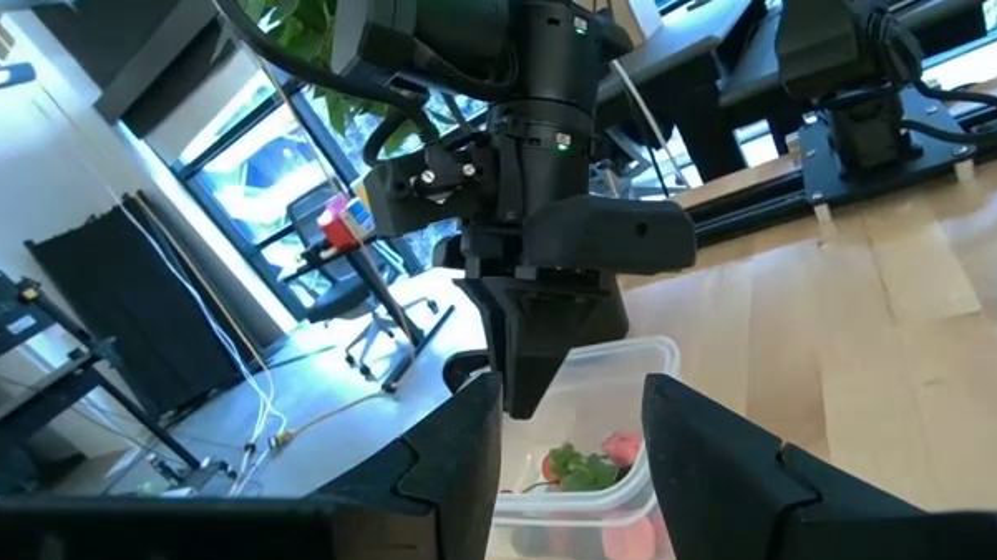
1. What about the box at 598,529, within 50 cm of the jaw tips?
Yep.
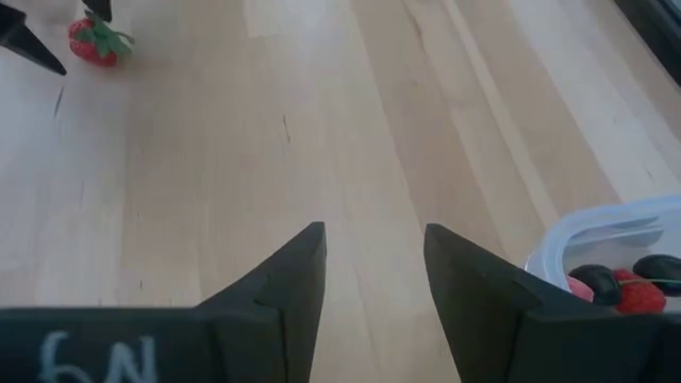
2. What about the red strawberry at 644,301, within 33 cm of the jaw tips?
Yep.
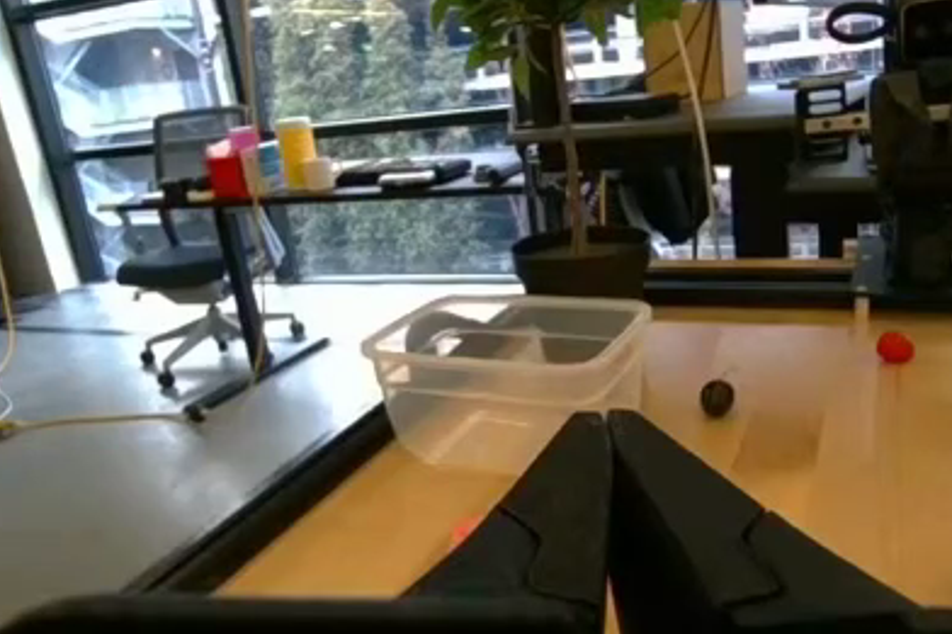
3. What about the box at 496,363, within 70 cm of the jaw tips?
Yep.
